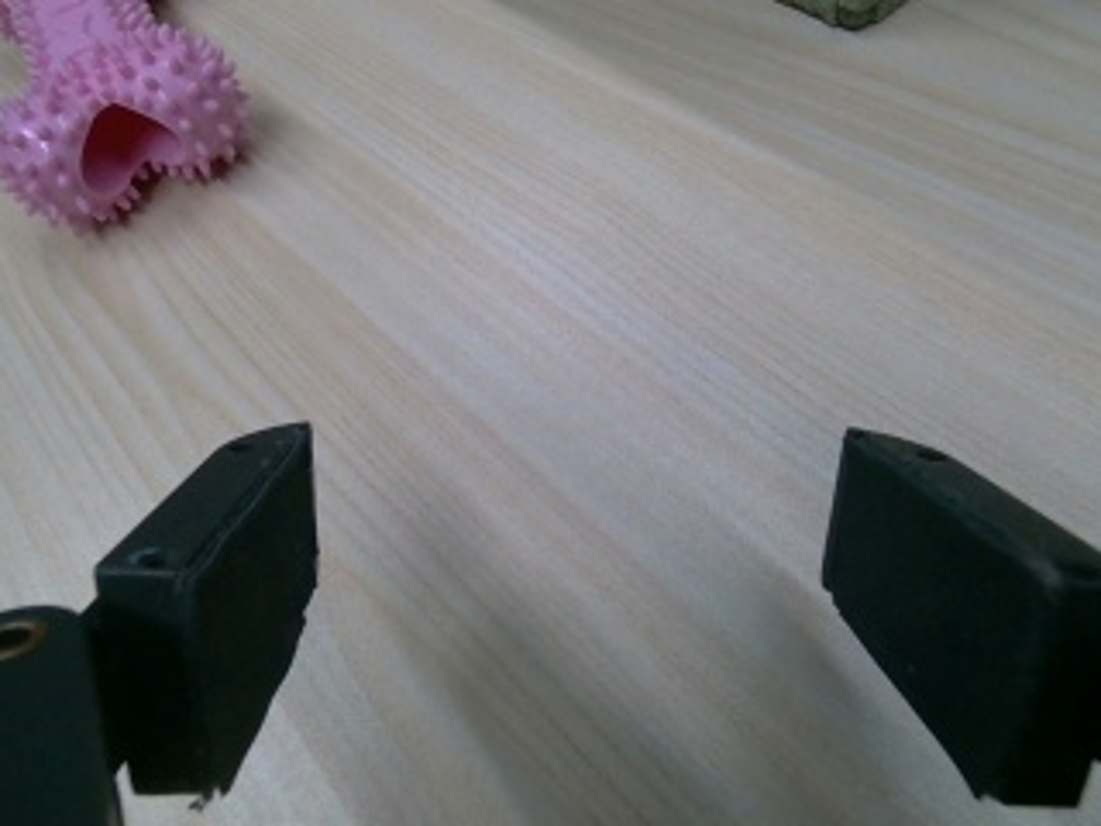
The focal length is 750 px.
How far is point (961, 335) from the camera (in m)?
0.132
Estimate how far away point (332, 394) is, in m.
0.149
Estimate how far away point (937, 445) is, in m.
0.124
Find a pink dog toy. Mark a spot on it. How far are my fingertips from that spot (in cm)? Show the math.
Where the fingertips would meet: pixel (556, 456), depth: about 11.2 cm
Pink dog toy: pixel (125, 111), depth: about 17.4 cm
Forward = object depth - fingertip depth = 17.4 - 11.2 = 6.2 cm
Right of the fingertips: about -9.6 cm
Down from the fingertips: about -7.7 cm
Distance = sqrt(forward^2 + right^2 + down^2) = sqrt(6.2^2 + (-9.6)^2 + (-7.7)^2) = 13.8 cm
